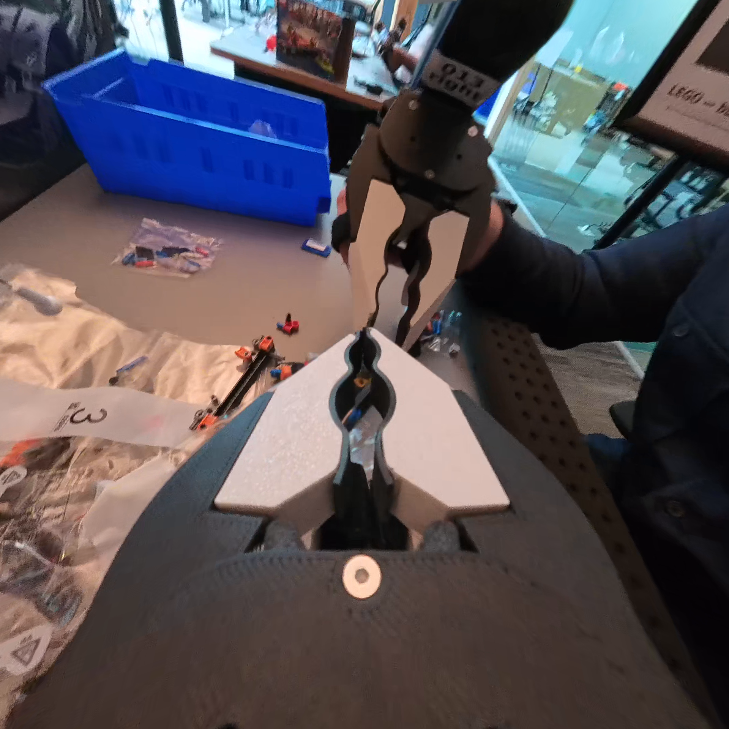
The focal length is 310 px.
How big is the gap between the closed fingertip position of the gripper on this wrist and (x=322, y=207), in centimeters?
34.2

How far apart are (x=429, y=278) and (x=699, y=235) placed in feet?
1.13

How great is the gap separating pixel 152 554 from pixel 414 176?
0.21m

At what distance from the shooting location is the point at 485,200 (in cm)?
19.8

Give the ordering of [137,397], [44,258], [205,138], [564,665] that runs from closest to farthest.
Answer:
[564,665]
[137,397]
[44,258]
[205,138]

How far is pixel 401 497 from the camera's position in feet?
0.23

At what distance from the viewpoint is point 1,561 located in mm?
139

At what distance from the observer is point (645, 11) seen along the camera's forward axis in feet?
8.71

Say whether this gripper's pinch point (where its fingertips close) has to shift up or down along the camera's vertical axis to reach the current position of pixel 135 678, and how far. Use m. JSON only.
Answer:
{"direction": "down", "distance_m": 0.056}

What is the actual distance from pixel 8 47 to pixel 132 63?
0.572 ft

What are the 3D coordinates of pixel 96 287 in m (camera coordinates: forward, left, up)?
(0.292, 0.256, 0.074)

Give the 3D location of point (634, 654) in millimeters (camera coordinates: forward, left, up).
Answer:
(44, -39, -42)

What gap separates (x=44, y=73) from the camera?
1.107 feet

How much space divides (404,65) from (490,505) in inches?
86.23

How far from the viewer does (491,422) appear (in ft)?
0.27

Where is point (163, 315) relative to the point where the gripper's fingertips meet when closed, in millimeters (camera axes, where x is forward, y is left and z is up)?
(138, 191, 31)

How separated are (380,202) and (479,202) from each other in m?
0.07

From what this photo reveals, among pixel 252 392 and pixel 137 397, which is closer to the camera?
pixel 137 397

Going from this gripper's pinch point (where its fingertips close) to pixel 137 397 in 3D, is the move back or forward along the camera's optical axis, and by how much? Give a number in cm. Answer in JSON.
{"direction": "forward", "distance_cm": 7.2}

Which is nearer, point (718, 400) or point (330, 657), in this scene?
point (330, 657)

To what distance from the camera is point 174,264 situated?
33.3 cm

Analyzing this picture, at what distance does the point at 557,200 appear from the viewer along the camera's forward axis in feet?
10.34

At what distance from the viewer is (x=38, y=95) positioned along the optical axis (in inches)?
13.17

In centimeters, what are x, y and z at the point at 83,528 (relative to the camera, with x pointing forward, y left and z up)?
(15.0, 13.8, -8.0)

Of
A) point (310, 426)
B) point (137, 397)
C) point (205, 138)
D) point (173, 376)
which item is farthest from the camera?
point (205, 138)

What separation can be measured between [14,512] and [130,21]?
13.891ft

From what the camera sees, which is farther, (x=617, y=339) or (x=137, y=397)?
(x=617, y=339)
